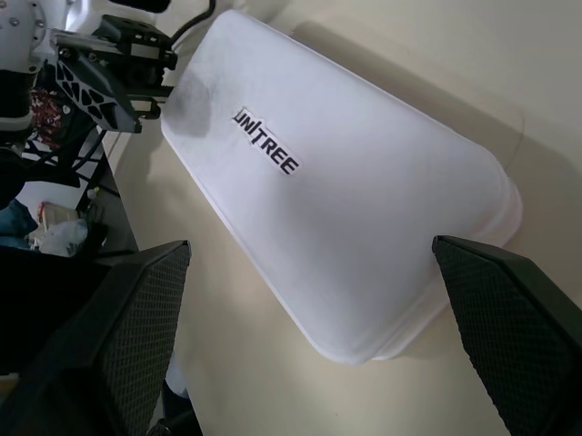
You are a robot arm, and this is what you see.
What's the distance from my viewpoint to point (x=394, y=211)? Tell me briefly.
Around 4.3 inches.

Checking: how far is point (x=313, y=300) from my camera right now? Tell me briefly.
Roughly 4.8 inches from the viewpoint.

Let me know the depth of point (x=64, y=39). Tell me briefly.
That's 7.4 inches.

